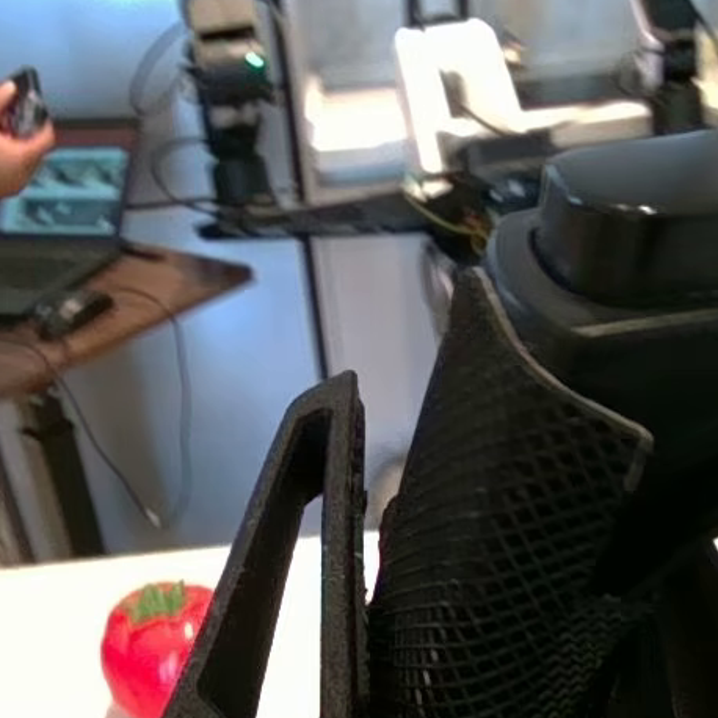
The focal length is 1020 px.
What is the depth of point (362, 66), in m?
1.76
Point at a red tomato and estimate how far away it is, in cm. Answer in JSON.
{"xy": [157, 615], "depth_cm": 52.9}
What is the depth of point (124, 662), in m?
0.51
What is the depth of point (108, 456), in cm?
192.1
